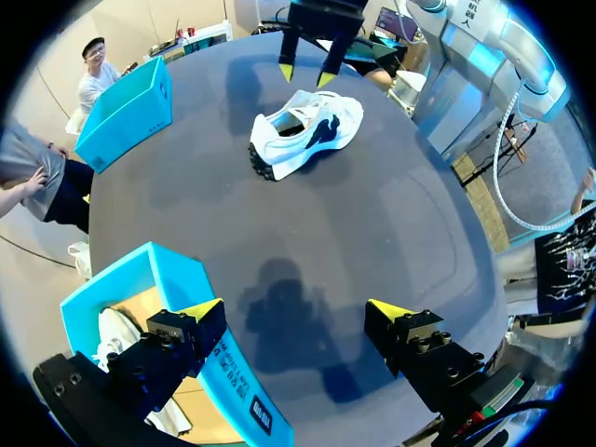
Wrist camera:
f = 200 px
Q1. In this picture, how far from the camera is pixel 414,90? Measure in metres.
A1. 1.113 meters

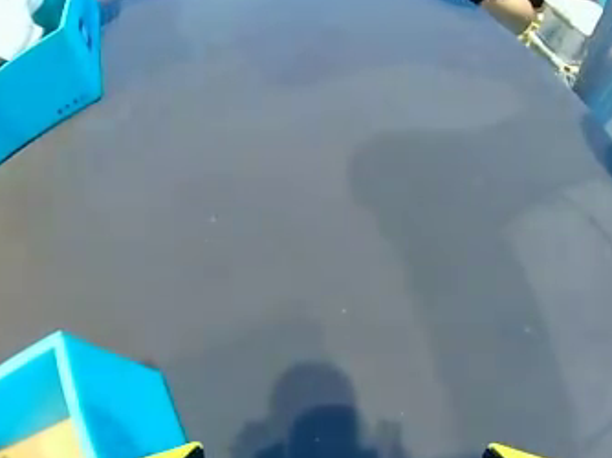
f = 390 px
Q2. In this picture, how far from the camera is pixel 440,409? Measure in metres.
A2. 0.279 meters

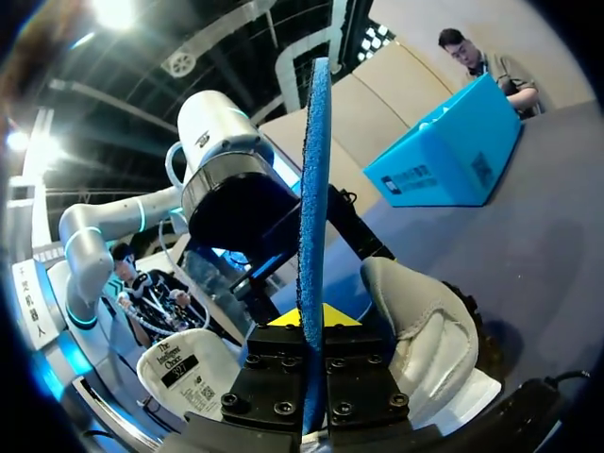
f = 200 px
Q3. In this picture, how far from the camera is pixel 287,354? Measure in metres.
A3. 0.071 meters

